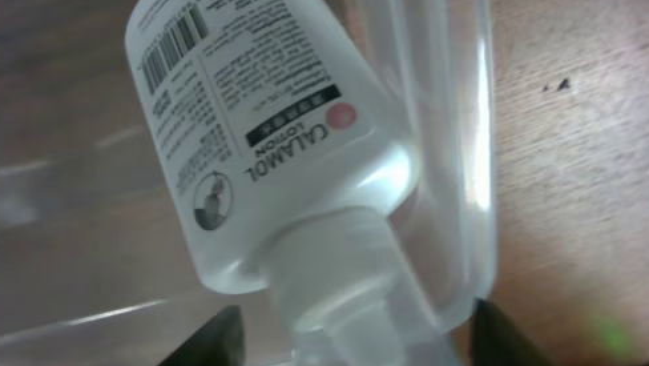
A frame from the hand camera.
Input: From where this photo was taken, how far away is point (254, 326)? No need to be exact.
Output: That's 24 cm.
Input: From where this photo was taken, how far away is point (241, 196)? No need to be exact.
Output: That's 9 cm.
Input: From where this photo was taken, how far away is point (48, 233)? No need to be exact.
Output: That's 20 cm.
Input: From where this photo was taken, how far away is point (616, 320)? No need to be exact.
Output: That's 26 cm.
Input: From where this photo was taken, how far away is point (627, 60)? No need to be exact.
Output: That's 18 cm.
Input: From where this photo was taken, how far away is point (463, 226)? No need to be exact.
Output: That's 22 cm.
Input: What's the z-distance of point (221, 202) from the camera? No need to be exact.
Output: 10 cm, roughly.
Input: What is the Euclidean distance between point (48, 233) and point (627, 60)? No need to be exact.
Output: Around 27 cm.
